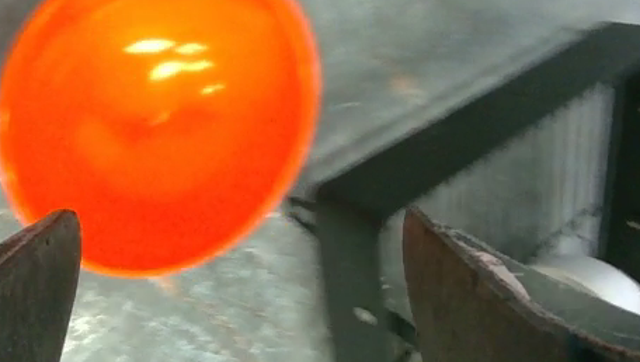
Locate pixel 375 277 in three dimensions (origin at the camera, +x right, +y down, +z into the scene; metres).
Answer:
(0.024, 0.043, 0.280)

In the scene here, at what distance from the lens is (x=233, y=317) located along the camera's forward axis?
32.2cm

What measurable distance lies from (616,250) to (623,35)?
0.598 feet

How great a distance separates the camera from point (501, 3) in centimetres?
38.4

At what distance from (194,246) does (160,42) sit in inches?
3.01

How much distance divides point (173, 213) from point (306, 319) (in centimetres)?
16.0

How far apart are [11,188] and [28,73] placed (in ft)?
0.122

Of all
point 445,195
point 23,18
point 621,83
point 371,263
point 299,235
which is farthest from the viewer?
point 621,83

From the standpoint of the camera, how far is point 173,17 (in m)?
0.214

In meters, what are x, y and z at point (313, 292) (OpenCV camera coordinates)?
(-0.005, 0.064, 0.358)

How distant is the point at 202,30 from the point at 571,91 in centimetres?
21.5

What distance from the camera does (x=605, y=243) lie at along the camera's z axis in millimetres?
506

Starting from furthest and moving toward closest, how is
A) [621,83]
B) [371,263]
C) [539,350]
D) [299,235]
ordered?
1. [621,83]
2. [299,235]
3. [371,263]
4. [539,350]

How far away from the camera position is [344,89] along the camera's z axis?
0.319 meters

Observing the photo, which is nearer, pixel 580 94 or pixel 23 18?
pixel 23 18

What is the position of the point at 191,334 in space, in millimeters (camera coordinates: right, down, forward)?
(-66, 78, 306)

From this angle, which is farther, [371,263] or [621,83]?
[621,83]

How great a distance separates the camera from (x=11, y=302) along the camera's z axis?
0.100 metres

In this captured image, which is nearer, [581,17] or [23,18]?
[23,18]

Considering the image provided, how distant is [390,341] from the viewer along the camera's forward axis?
295 mm

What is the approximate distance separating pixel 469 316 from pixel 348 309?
0.206 meters

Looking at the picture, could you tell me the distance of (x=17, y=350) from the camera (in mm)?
103

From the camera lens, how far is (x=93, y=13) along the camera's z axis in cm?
19.8
